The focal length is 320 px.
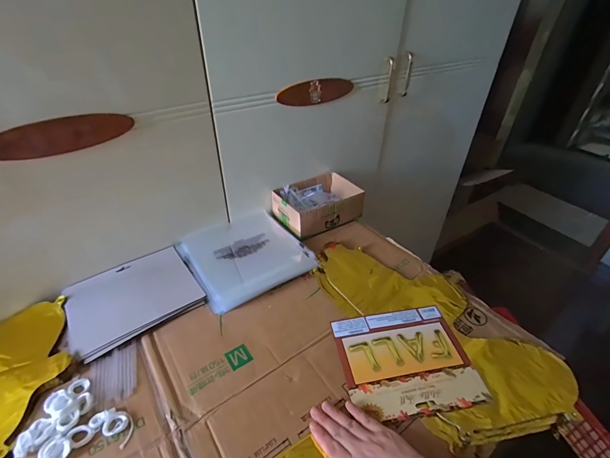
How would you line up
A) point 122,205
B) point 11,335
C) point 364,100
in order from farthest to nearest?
point 364,100 > point 122,205 > point 11,335

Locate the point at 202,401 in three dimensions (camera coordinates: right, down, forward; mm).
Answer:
(-140, 234, 438)

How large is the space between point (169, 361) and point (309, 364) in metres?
0.212

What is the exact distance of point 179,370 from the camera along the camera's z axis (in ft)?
1.558

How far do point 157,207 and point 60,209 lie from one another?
0.554 ft

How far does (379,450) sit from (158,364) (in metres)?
0.328

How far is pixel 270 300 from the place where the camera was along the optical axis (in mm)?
580

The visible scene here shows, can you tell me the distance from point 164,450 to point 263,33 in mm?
934

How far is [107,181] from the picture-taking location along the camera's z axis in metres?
0.638

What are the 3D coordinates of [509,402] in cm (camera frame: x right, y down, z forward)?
(28.6, 24.3, 45.1)

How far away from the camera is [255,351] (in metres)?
0.498

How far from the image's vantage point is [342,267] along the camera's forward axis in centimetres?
65.0

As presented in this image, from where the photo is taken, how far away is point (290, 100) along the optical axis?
668 mm

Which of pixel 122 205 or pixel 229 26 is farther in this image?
pixel 229 26

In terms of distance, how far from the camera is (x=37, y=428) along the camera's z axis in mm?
398

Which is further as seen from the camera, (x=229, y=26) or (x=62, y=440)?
(x=229, y=26)

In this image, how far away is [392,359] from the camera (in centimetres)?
48.9

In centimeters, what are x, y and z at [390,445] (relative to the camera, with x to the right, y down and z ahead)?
(10.1, 25.5, 37.9)

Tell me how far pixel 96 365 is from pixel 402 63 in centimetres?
87.9

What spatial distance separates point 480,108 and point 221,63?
2.813ft

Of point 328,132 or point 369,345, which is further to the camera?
point 328,132

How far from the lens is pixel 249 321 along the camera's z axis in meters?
0.541

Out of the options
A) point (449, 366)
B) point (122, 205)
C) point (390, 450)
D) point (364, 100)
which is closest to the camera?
point (390, 450)
